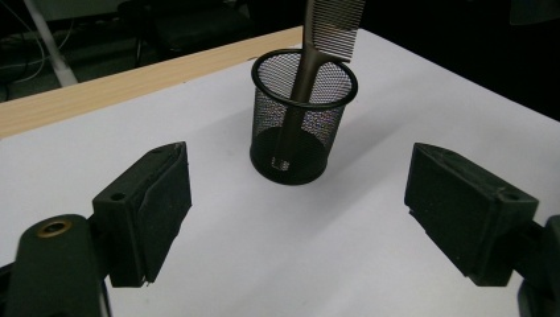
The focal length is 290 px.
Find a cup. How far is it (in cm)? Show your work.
Position in the image: (301, 124)
Opposite edges: (255, 105), (336, 131)
Span in pixels = sqrt((336 - 255)^2 + (131 - 105)^2) = 85 px
Actual span ≈ 7.3 cm
Distance = focal length * actual span / span in pixels = 290 * 7.3 / 85 = 24.9 cm
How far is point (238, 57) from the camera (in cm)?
48.6
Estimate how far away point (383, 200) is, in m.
0.285
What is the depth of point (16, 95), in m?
1.275
